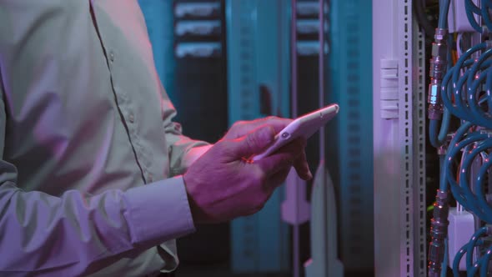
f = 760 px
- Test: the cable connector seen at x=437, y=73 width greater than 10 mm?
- yes
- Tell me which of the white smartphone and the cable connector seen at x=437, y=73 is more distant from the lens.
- the cable connector
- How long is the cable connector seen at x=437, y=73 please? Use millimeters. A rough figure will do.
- 135 mm
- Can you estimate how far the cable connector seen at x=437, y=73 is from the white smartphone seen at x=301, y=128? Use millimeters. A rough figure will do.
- 290 mm
